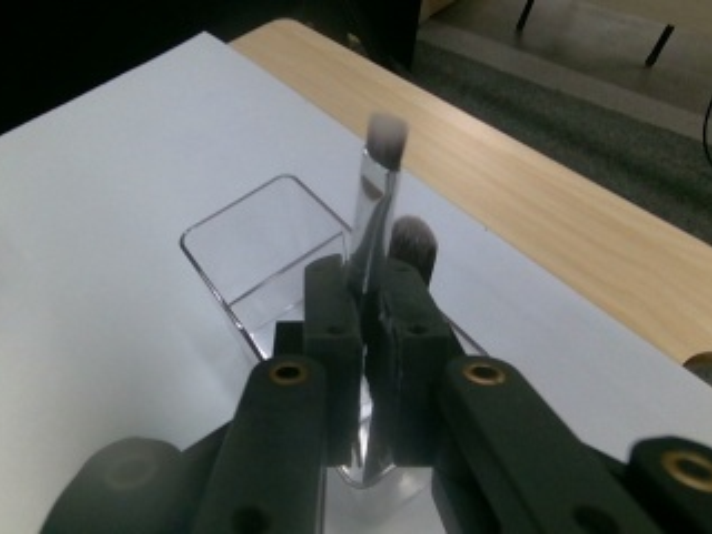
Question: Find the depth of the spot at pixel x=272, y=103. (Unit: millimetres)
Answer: 424 millimetres

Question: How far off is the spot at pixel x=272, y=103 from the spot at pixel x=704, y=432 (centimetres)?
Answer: 37.4 centimetres

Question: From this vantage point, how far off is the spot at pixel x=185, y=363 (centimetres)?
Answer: 28.1 centimetres

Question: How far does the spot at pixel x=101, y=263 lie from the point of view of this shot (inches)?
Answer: 13.1 inches

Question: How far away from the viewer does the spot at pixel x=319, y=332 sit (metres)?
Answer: 0.078 metres

